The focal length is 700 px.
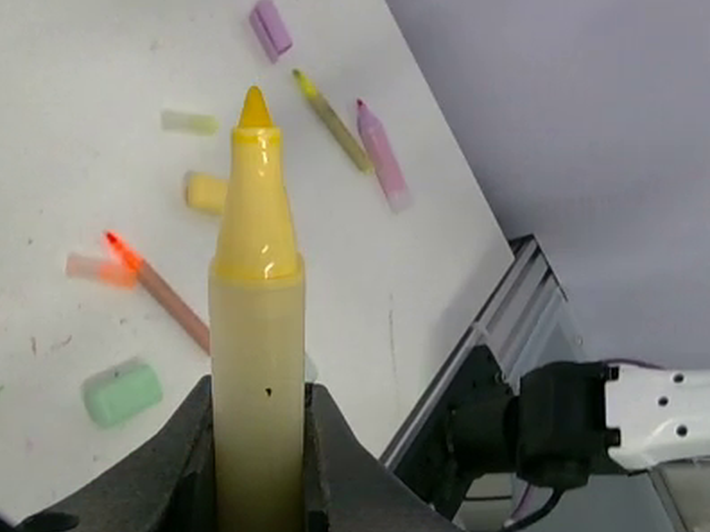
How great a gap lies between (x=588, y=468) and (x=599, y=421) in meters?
0.03

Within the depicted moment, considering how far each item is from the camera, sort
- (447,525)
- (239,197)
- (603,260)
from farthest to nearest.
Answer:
(603,260) → (239,197) → (447,525)

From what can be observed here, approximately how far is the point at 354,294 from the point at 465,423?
5.56 inches

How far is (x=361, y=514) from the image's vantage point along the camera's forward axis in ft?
0.26

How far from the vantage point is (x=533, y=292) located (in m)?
0.78

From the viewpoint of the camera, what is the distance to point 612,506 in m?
0.81

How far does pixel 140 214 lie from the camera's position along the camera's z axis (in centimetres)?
42.8

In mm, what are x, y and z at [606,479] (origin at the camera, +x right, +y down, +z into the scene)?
(289, 246, 815)

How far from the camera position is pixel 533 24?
69.3cm

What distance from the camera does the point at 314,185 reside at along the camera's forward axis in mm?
556

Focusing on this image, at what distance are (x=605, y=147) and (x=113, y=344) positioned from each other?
531 mm

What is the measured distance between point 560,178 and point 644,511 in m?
0.43

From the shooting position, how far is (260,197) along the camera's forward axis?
0.10 metres

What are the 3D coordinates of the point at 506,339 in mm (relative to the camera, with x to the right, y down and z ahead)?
(151, 74, 714)

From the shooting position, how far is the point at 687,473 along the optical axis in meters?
0.98

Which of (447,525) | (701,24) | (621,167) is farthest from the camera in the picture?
(621,167)

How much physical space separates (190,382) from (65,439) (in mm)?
89

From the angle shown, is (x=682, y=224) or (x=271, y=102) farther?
(x=682, y=224)

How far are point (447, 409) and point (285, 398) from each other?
0.51m

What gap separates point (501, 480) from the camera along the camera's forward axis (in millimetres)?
646

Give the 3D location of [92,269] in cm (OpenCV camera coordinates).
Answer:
(-15.0, 0.2, 38.9)

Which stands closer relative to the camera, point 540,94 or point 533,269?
point 540,94

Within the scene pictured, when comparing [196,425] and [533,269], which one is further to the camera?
[533,269]
